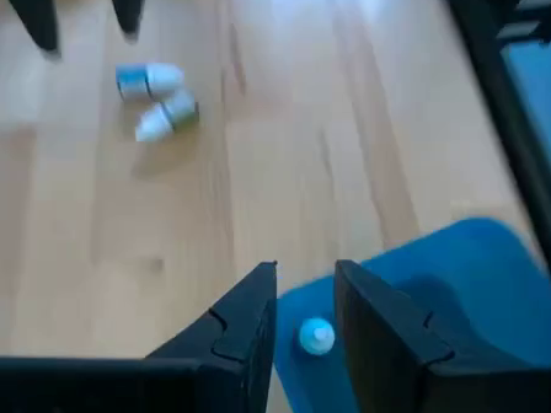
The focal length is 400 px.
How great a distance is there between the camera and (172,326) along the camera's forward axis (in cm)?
24.1

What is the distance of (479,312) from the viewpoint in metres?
0.23

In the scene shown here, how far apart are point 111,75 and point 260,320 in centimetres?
29.3

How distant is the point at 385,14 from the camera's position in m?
0.33

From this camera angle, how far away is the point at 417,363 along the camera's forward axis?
0.06 m

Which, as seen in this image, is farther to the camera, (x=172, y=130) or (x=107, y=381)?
(x=172, y=130)

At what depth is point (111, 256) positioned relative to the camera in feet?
0.83

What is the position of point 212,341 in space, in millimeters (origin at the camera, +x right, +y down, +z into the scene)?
(-10, 22, 63)

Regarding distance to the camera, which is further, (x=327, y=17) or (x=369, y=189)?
(x=327, y=17)

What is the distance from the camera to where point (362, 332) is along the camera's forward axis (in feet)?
0.27

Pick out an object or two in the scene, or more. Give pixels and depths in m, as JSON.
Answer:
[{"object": "white-capped bottle", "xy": [316, 338], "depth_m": 0.225}]

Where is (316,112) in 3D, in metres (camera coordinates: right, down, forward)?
(0.030, -0.069, 0.294)

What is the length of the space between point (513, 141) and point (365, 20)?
14.7 cm

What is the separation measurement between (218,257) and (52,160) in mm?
142

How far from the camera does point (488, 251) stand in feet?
0.70

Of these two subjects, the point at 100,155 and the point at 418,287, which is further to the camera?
the point at 100,155

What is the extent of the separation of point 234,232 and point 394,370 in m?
0.20

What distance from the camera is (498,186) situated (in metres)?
0.28
